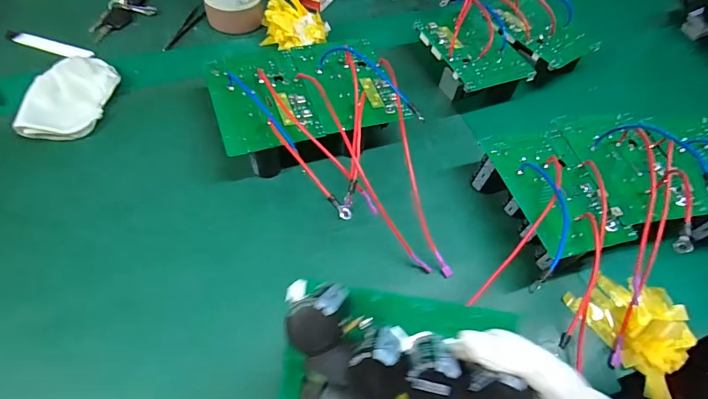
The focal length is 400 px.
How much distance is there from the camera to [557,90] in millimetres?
602

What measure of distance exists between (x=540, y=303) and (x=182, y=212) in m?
0.395

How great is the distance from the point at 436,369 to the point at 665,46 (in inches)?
30.60

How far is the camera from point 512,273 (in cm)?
42.9

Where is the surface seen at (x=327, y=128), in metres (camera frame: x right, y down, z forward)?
(-0.030, -0.081, 0.456)

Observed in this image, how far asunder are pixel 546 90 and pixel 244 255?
0.489m

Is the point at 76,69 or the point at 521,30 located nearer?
the point at 76,69

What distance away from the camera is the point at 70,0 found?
0.625 m

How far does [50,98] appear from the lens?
19.18 inches

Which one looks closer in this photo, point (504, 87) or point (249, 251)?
point (249, 251)

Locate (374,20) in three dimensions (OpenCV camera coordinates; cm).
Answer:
(3.4, -29.3, 65.5)

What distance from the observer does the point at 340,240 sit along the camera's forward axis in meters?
0.448

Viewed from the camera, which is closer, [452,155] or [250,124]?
[250,124]

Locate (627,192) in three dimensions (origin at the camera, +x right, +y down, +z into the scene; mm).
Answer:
(297, -7, 435)

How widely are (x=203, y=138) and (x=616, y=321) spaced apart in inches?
19.47

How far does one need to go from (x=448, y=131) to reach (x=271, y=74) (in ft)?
0.791

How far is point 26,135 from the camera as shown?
46.4 centimetres

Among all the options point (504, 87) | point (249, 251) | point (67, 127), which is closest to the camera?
point (249, 251)

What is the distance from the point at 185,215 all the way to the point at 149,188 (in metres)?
0.062

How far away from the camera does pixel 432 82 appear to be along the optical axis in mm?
590

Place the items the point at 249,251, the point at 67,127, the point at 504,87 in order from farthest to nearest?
the point at 504,87 → the point at 67,127 → the point at 249,251

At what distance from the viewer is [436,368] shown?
23.1cm

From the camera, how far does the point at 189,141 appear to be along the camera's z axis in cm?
48.9
